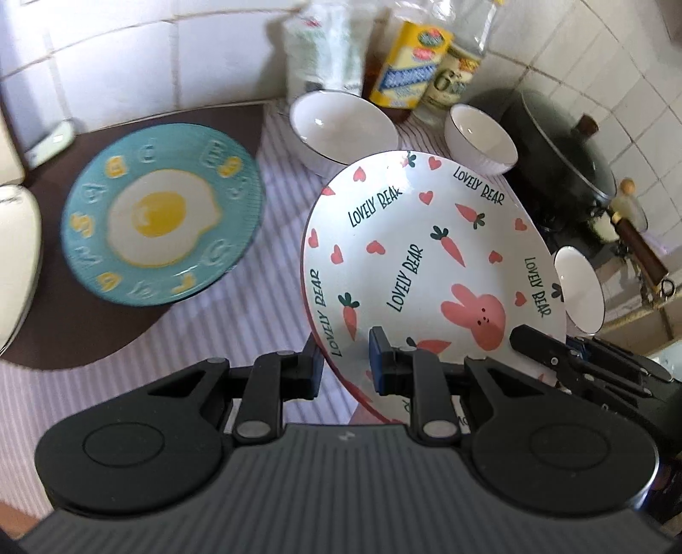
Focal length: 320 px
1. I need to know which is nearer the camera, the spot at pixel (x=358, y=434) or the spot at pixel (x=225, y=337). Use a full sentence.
In the comparison between the spot at pixel (x=358, y=434) and the spot at pixel (x=225, y=337), the closer to the camera is the spot at pixel (x=358, y=434).
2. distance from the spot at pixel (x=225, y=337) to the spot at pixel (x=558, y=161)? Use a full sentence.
The spot at pixel (x=225, y=337) and the spot at pixel (x=558, y=161) sit about 47.4 centimeters from each other.
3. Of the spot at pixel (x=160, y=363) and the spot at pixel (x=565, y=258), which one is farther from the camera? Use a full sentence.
Given the spot at pixel (x=565, y=258) and the spot at pixel (x=160, y=363), the farther one from the lens is the spot at pixel (x=565, y=258).
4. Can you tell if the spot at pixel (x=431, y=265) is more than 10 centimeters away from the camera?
Yep
